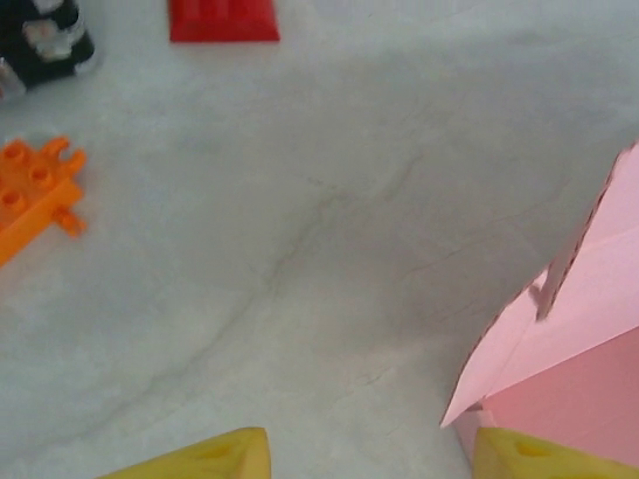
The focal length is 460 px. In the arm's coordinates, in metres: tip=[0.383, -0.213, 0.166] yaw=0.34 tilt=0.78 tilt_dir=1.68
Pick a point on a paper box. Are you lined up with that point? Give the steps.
Paper box: pixel (609, 360)
Going straight down, the gripper lands at: (304, 434)
Error right in the image ≈ 0.178 m
Error up in the image ≈ 0.040 m
Image right, in the arm's axes = (cos(yaw), sin(yaw)) = (cos(0.34), sin(0.34)) = (0.943, 0.333)
Image up, in the arm's axes = (-sin(yaw), cos(yaw)) = (-0.333, 0.943)
Move = error right · image right + error up · image up = 0.178 · (0.943, 0.333) + 0.040 · (-0.333, 0.943) = (0.155, 0.097) m
Goal = tip + move = (0.383, -0.213) + (0.155, 0.097) = (0.538, -0.116) m
Distance to move = √(0.155² + 0.097²) = 0.183 m
Lined up (within 0.02 m)? 0.183 ≥ 0.02, so no
